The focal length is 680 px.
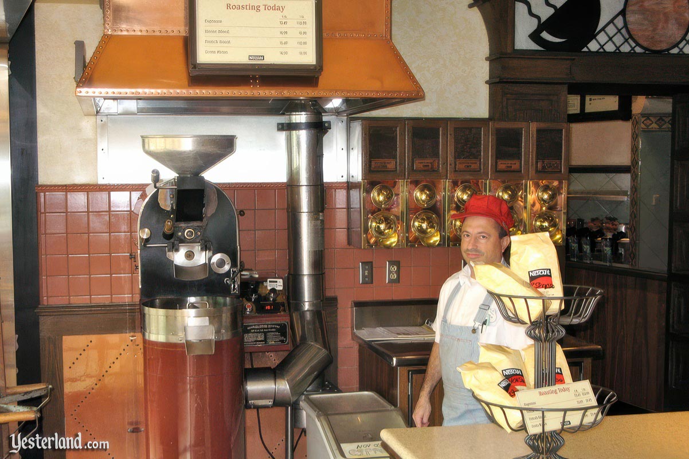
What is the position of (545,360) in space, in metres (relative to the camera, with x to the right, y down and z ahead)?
(0.44, 0.29, 1.49)

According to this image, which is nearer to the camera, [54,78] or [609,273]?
[54,78]

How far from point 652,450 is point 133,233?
302cm

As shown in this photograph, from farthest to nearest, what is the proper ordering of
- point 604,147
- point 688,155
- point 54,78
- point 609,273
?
point 604,147 → point 609,273 → point 688,155 → point 54,78

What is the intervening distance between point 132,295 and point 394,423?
5.76ft

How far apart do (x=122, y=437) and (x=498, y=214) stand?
2542 millimetres

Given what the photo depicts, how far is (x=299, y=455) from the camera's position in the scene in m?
4.07

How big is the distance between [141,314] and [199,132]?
1301mm

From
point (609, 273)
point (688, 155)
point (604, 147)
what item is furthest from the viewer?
point (604, 147)

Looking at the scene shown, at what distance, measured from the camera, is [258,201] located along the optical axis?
13.1 feet

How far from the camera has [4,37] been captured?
141 inches

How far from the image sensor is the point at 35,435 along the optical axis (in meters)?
3.72

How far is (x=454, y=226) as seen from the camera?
3896 millimetres

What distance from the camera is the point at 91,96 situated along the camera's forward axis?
2828 mm

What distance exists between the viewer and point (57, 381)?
3789 mm

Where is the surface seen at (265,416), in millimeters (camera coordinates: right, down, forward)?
(-470, 1115, 4031)

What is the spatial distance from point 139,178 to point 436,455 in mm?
2860

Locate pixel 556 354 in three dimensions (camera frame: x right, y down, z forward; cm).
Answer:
(49, 29, 157)

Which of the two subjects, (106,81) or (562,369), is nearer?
(562,369)

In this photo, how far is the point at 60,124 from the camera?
3.80 metres

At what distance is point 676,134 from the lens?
190 inches

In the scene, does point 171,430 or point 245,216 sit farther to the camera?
point 245,216

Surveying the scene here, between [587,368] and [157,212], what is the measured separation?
236 centimetres
